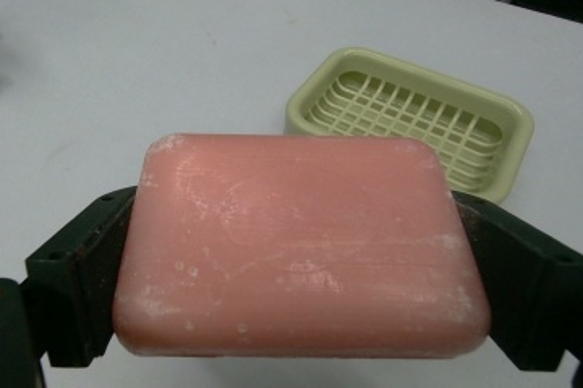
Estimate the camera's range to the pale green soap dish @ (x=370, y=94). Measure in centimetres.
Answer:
Somewhere near 24.0 cm.
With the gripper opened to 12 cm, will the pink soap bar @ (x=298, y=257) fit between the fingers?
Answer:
yes
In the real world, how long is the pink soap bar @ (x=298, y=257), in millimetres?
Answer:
It measures roughly 74 mm.
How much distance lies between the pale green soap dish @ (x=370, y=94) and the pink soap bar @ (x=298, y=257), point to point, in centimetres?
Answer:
Estimated: 19.9 cm.
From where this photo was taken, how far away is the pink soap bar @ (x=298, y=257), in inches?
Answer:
Roughly 2.9 in from the viewpoint.
